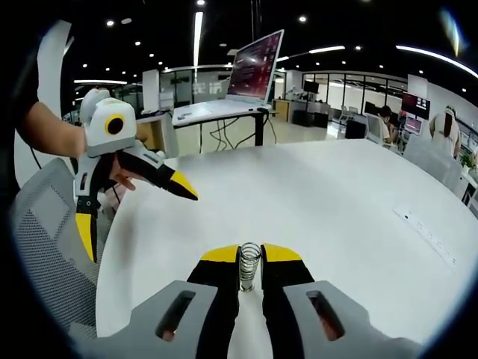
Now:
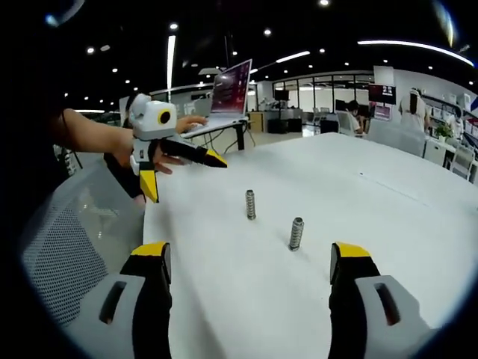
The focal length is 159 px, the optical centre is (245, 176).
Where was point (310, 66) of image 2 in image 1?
[343, 62]
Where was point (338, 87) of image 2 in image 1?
[369, 89]
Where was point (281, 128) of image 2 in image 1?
[306, 121]
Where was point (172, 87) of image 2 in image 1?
[199, 65]
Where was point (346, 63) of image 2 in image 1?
[381, 66]
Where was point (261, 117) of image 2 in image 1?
[287, 106]
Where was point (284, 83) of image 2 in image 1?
[314, 75]
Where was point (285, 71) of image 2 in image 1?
[317, 63]
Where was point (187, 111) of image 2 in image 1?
[212, 89]
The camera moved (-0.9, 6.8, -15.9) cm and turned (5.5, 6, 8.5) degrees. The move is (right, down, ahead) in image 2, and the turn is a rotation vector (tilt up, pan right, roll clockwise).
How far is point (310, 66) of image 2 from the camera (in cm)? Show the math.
Match in image 1: (343, 62)
Lens distortion: too large to triangulate
Estimated depth: about 452.6 cm
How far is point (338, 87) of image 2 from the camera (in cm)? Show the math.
Match in image 1: (369, 89)
Lens distortion: too large to triangulate
Estimated depth: about 434.8 cm
